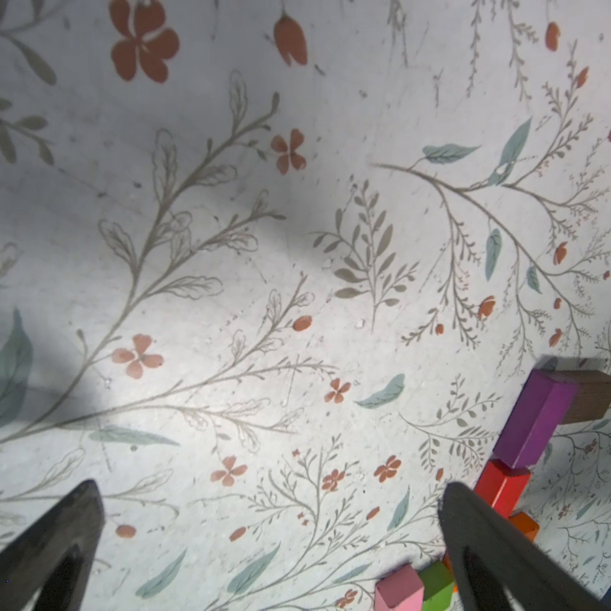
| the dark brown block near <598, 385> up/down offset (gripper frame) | down by 2 inches |
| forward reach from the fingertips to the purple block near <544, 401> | 4 inches |
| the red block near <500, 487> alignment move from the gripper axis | right by 6 inches / down by 4 inches |
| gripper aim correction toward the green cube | right by 4 inches / down by 7 inches |
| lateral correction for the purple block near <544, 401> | right |
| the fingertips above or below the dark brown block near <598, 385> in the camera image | below |
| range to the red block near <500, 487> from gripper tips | 8 inches |
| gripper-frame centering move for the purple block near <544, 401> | right by 6 inches / down by 2 inches |
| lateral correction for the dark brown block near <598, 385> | right by 8 inches |
